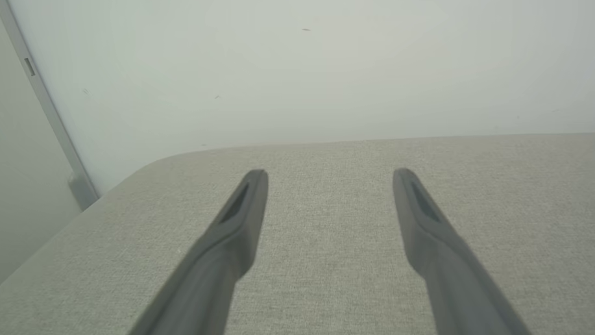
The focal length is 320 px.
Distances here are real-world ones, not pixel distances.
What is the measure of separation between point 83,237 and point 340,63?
48.8cm

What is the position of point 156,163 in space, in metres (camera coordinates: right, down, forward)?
(-0.239, -0.008, 0.575)

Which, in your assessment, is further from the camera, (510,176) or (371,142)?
(371,142)

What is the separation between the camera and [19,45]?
0.72 meters

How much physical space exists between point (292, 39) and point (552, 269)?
551 millimetres

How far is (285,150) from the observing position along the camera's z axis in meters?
0.51

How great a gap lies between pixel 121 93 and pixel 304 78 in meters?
0.42

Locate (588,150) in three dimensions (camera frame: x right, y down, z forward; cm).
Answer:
(38.1, -2.2, 36.0)

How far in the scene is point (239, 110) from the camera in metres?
0.71

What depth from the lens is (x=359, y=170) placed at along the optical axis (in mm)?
406

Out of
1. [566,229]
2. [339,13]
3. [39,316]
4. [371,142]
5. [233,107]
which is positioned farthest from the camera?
[233,107]

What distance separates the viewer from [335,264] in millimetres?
274

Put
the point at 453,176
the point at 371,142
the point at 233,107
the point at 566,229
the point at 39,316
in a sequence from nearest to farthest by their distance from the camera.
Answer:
the point at 566,229 → the point at 39,316 → the point at 453,176 → the point at 371,142 → the point at 233,107

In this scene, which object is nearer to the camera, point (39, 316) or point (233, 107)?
point (39, 316)

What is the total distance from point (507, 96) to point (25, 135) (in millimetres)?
1025

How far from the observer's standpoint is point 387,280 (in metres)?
0.25

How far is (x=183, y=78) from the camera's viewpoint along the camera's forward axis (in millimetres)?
705

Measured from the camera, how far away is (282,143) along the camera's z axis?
72.8cm

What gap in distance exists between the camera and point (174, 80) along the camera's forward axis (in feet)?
2.34

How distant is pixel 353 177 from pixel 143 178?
0.33m

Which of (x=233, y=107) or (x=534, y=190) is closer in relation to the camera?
(x=534, y=190)

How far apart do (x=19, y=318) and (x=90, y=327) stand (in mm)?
83

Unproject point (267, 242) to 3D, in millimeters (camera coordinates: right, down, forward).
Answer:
(-28, 72, 315)
